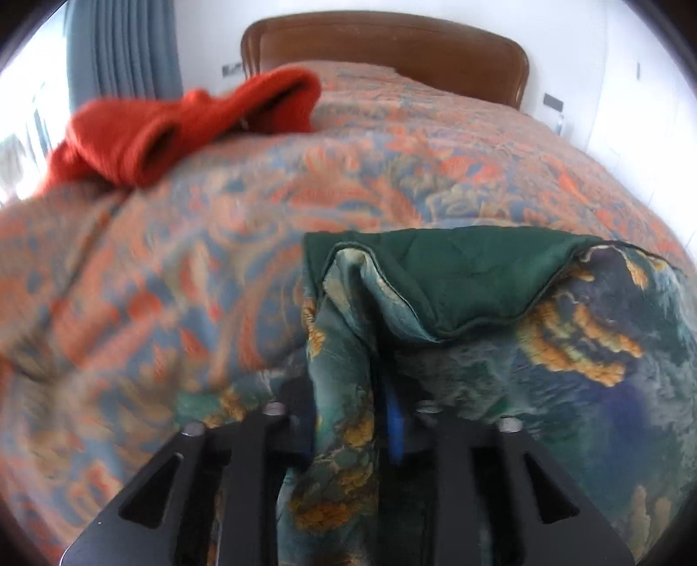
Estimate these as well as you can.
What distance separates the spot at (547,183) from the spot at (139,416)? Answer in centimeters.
49.4 cm
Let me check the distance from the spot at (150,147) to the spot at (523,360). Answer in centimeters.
41.5 cm
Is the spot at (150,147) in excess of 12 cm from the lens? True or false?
true
